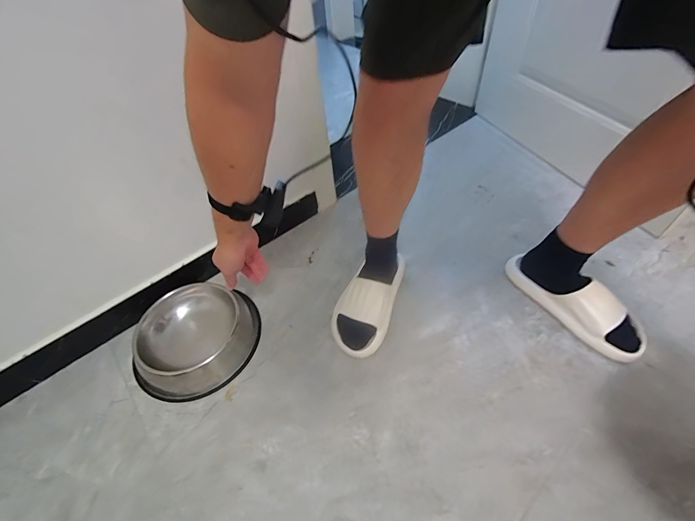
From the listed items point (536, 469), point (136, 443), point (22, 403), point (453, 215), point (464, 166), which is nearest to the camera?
point (536, 469)

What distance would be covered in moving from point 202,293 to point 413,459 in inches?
22.08

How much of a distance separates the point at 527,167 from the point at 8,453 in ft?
4.810

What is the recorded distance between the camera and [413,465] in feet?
1.831

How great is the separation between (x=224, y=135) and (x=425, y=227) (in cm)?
67.7

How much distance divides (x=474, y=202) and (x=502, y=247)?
18.7cm

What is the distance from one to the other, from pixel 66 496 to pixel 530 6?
5.294 feet

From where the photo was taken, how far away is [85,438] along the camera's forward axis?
65.4 centimetres

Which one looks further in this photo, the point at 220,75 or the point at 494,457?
the point at 494,457

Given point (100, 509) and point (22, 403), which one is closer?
point (100, 509)

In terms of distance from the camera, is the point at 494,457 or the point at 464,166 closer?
the point at 494,457

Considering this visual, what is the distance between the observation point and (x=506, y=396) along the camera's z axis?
2.036ft

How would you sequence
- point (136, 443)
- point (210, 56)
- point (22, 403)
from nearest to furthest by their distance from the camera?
point (210, 56)
point (136, 443)
point (22, 403)

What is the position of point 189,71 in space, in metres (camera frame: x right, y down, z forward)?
(-0.155, -0.185, 0.324)

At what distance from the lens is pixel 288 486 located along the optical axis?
556 millimetres

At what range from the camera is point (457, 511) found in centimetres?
51.5

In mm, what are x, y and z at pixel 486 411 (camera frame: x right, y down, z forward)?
(255, 278, 608)

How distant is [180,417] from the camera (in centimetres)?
65.1

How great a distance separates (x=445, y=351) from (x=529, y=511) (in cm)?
27.6

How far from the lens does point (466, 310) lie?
0.745m

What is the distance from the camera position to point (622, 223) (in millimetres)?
527

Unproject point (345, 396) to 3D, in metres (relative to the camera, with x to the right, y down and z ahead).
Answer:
(-0.003, 0.266, 0.646)

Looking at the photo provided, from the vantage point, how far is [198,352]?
0.701 meters
